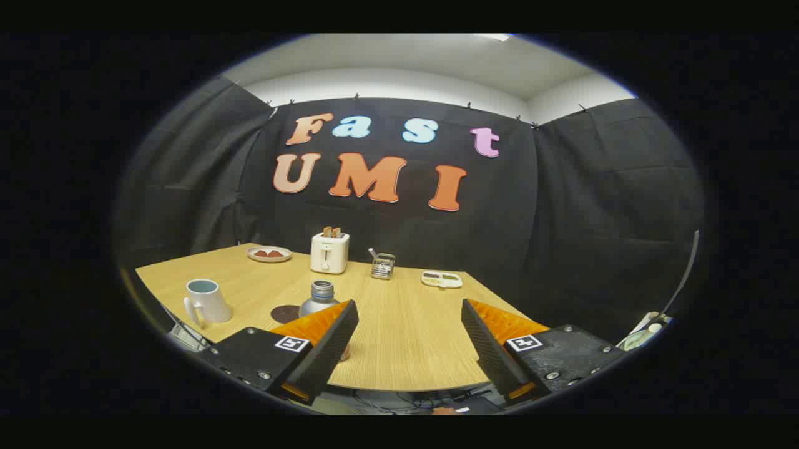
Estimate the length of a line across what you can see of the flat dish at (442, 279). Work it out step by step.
Actual size ~ 18.1 cm
Opposite edges: (420, 277), (463, 282)
Apparent size = sqrt((463 - 420)**2 + (282 - 277)**2) = 43 px
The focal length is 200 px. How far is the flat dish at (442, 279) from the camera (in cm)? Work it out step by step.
Distance from the camera = focal length * actual size / apparent size = 200 * 18.1 / 43 = 84.2 cm
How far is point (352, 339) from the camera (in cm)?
33.6
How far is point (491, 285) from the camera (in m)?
1.00
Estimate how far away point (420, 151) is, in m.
1.00
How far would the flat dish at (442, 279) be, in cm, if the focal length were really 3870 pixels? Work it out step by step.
Distance from the camera = focal length * actual size / apparent size = 3870 * 18.1 / 43 = 1629.0 cm
